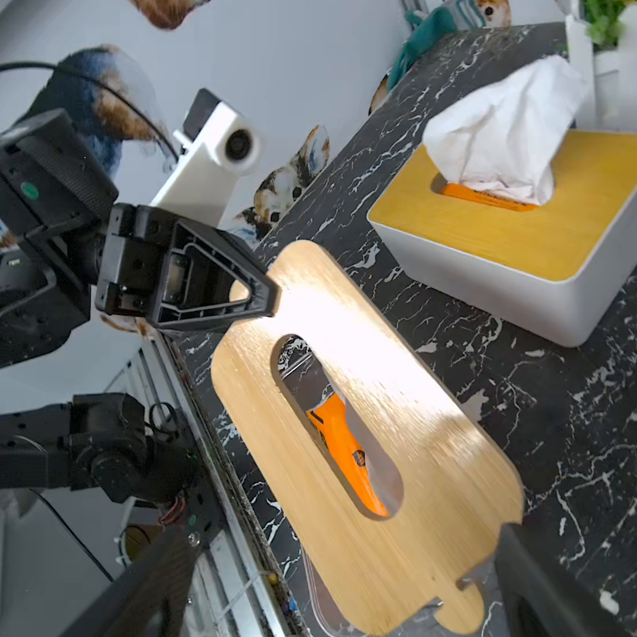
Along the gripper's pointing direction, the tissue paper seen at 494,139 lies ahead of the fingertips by 0.274 m.
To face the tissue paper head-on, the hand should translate 0.115 m to the right and 0.071 m up.
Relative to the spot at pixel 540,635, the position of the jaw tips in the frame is higher.
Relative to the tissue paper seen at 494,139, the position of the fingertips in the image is lower.
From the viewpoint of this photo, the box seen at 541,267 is 0.271 m away.
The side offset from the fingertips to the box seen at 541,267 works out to 0.134 m to the right.
